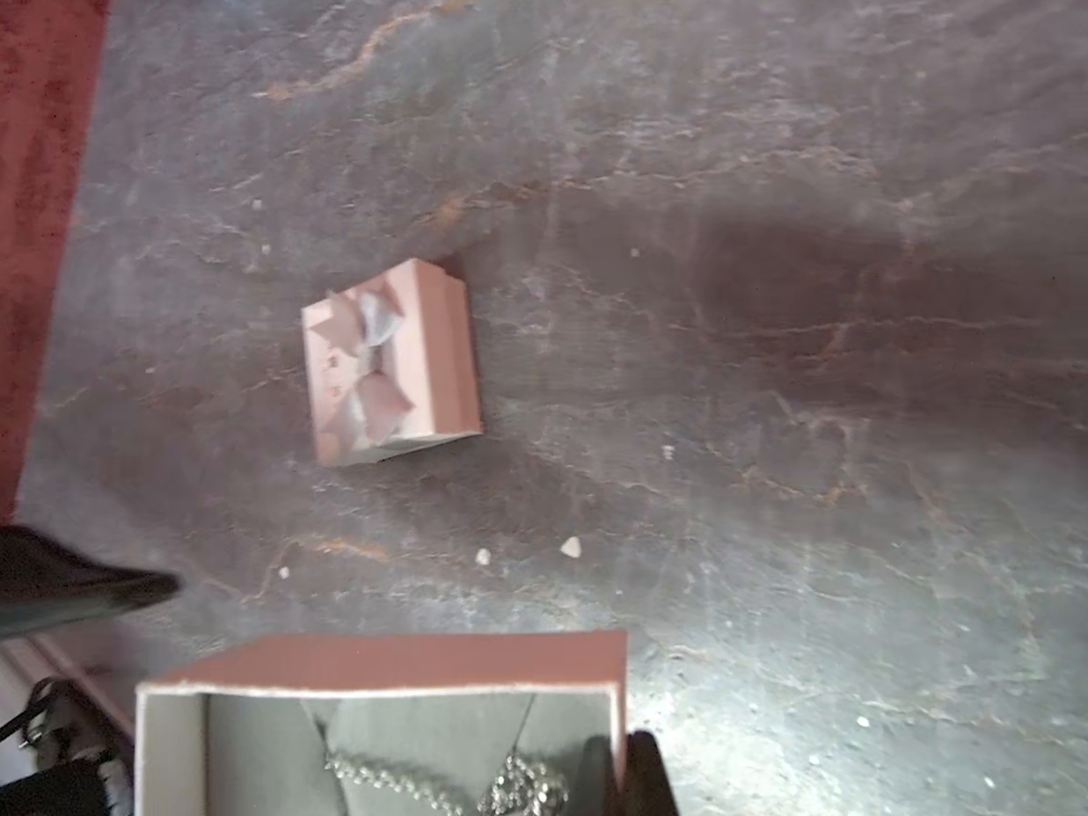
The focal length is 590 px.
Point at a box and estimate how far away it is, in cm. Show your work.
Position in the image: (386, 333)
Edge pixels: (379, 275), (400, 452)
Size in pixels = sqrt((400 - 379)**2 + (452 - 275)**2) = 178 px
Physical size ~ 7.5 cm
Depth = focal length * physical size / size in pixels = 590 * 7.5 / 178 = 24.9 cm
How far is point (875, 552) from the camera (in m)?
0.206
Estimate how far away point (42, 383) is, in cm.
48.4
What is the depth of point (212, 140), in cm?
39.0
